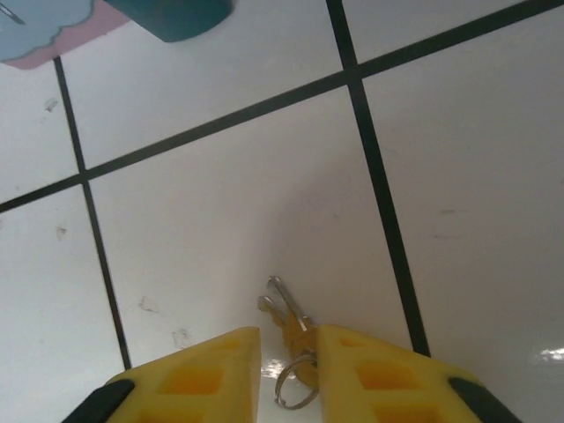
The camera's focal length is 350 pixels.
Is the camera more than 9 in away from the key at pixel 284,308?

no

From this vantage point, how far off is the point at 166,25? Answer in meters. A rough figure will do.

The point at 166,25 sits 0.10 m from the camera.

